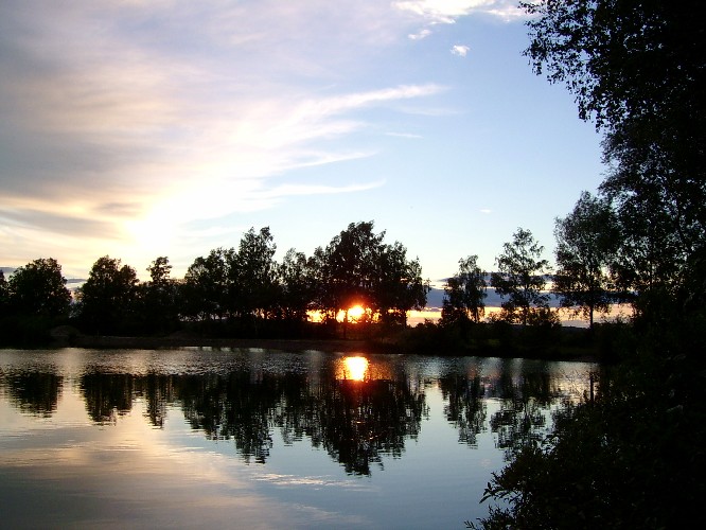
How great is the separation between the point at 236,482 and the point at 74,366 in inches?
1809

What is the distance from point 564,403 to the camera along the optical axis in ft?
113

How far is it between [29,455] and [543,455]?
15345 mm

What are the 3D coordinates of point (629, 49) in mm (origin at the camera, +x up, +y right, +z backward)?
(5329, 6822, -16250)

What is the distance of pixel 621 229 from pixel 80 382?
35315 mm

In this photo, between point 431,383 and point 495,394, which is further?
point 431,383

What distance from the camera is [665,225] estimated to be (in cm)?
3372

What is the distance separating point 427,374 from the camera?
5556 cm

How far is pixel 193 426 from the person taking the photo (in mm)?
26094

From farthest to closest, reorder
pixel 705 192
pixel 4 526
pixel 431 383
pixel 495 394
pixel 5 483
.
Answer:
pixel 431 383 > pixel 495 394 > pixel 705 192 > pixel 5 483 > pixel 4 526

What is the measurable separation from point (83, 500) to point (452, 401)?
24.7 metres

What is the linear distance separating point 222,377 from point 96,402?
51.5 ft

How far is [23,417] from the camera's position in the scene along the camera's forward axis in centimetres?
2700

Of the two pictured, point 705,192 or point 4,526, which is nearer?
point 4,526

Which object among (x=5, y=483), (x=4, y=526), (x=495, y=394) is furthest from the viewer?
(x=495, y=394)

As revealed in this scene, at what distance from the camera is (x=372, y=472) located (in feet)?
61.5

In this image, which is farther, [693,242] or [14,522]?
[693,242]

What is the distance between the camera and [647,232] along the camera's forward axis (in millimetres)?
35812

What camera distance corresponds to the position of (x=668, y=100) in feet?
55.7

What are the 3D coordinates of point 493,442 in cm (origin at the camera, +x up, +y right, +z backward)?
(-644, 509, -2384)

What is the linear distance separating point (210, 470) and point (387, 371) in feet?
135

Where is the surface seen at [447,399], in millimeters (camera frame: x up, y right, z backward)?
(-7708, 5454, -37812)

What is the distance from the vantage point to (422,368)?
6347 centimetres
